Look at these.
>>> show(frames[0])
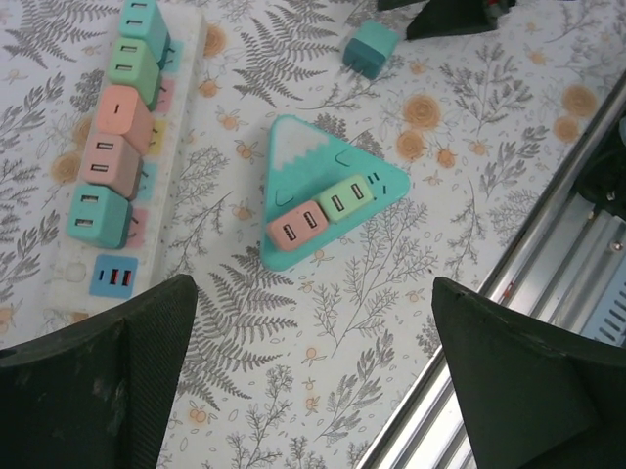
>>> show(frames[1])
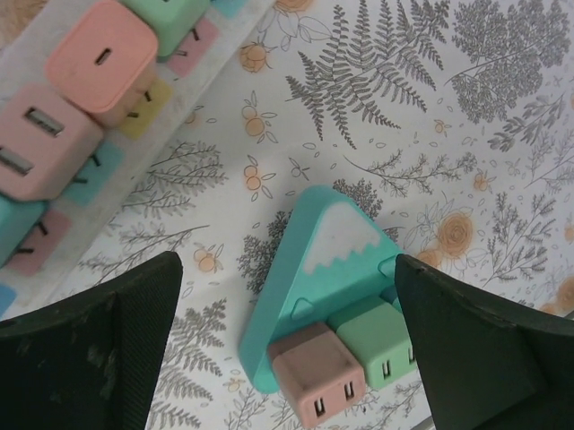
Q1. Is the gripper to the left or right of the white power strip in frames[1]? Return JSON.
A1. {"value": "right"}

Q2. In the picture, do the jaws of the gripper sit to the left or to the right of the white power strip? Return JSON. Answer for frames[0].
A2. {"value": "right"}

